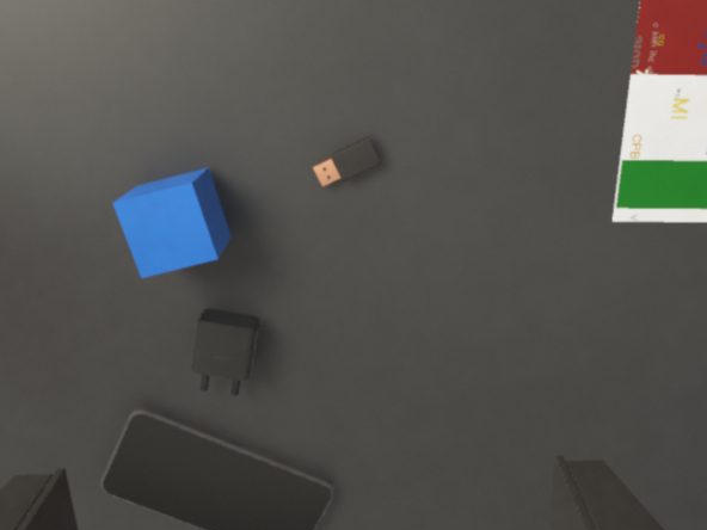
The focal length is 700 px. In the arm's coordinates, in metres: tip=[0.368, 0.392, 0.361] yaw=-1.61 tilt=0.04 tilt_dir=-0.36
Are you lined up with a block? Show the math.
Block: at (173, 222)
Spot straight below the gripper: (343, 167)
Error right in the image ≈ -0.089 m
Error up in the image ≈ -0.021 m
Image right, in the arm's axes = (cos(yaw), sin(yaw)) = (cos(-1.61), sin(-1.61)) = (-0.039, -0.999)
Image up, in the arm's axes = (-sin(yaw), cos(yaw)) = (0.999, -0.039)
Move = error right × image right + error up × image up = -0.089 × (-0.039, -0.999) + (-0.021) × (0.999, -0.039) = (-0.018, 0.090) m
Goal = tip + move = (0.368, 0.392) + (-0.018, 0.090) = (0.350, 0.482) m
Distance to move = √((-0.018)² + 0.090²) = 0.092 m
Lined up (within 0.02 m)? 0.092 ≥ 0.02, so no
